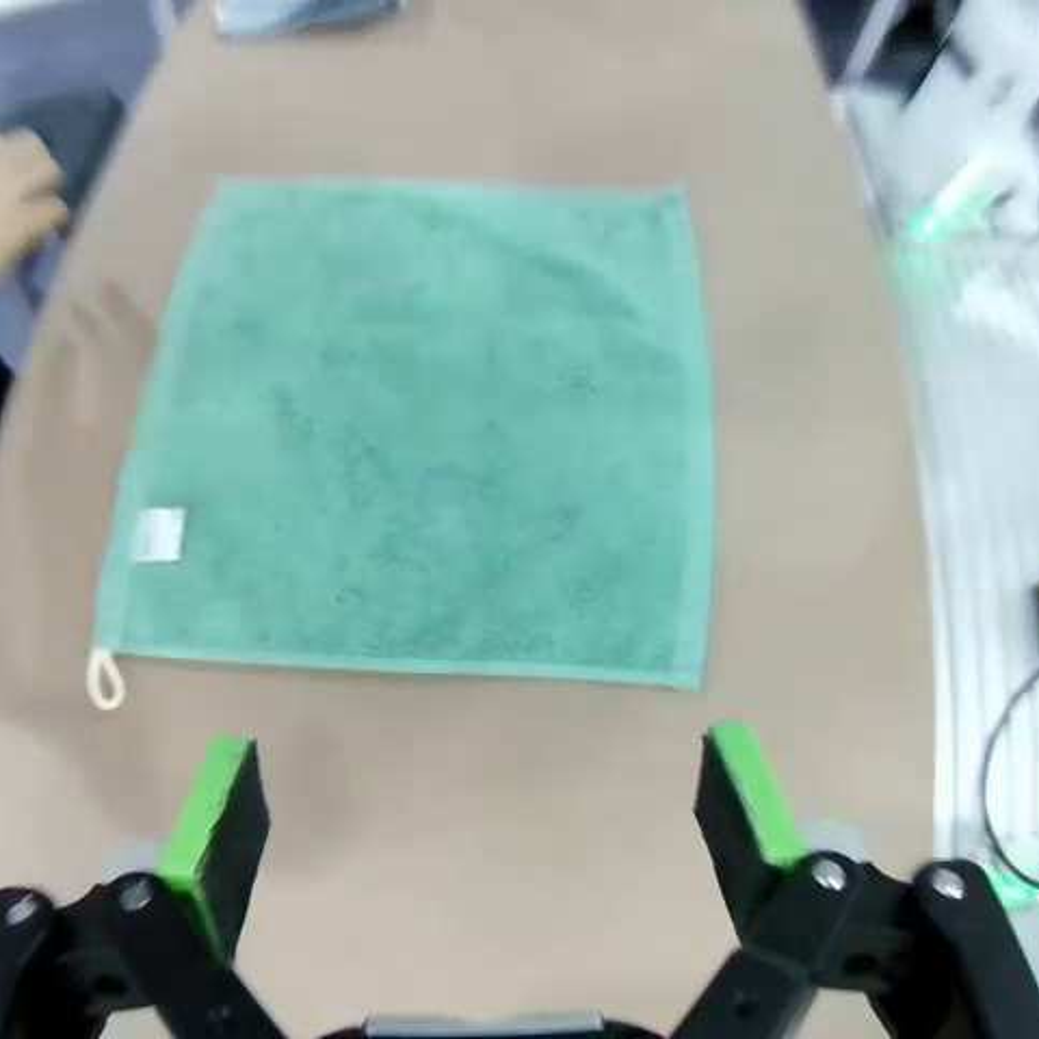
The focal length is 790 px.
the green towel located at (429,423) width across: 35.2cm
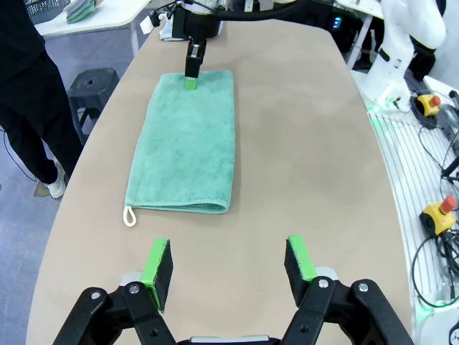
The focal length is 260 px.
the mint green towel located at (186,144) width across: 17.8cm
